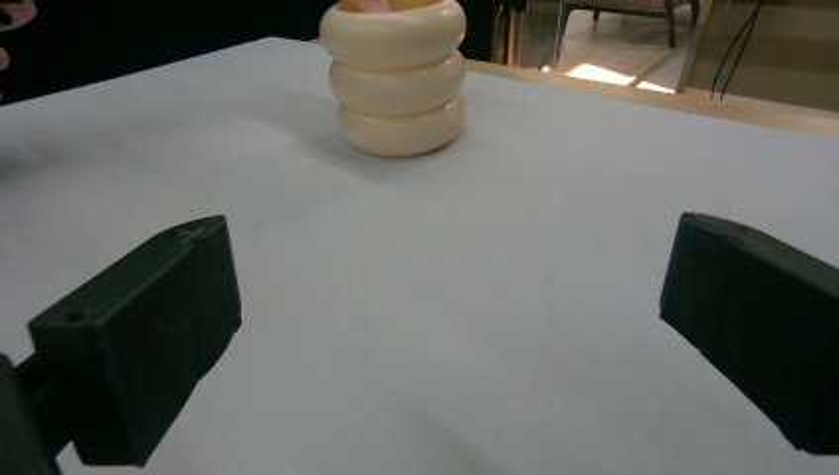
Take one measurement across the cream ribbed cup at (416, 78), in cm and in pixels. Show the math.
Physical span ~ 9.5 cm
Endpoints: (331, 83), (464, 76)
Apparent span = sqrt((464 - 331)**2 + (83 - 76)**2) = 133 px
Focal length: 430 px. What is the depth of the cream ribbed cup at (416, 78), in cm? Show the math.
Depth = focal length * physical span / apparent span = 430 * 9.5 / 133 = 30.7 cm
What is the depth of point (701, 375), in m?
0.17
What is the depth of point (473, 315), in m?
0.20
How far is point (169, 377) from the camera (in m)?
0.07
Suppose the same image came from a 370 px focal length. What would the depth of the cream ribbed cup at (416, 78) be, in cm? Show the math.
Depth = focal length * physical span / apparent span = 370 * 9.5 / 133 = 26.4 cm
